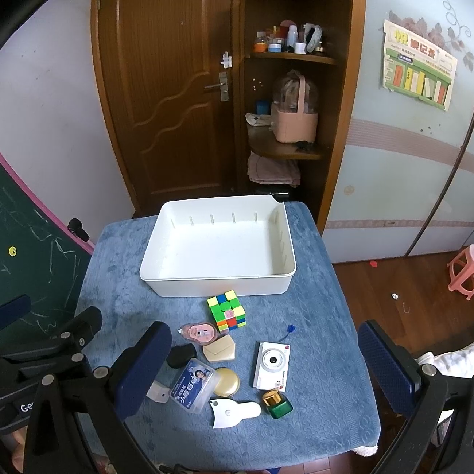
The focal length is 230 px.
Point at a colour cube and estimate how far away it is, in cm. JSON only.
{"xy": [228, 313], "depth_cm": 38.5}
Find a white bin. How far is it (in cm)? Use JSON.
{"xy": [208, 247], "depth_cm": 54.8}
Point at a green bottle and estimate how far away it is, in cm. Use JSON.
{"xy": [277, 404], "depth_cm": 30.0}
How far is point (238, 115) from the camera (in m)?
1.121
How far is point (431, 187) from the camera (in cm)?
92.8
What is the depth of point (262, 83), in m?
0.979
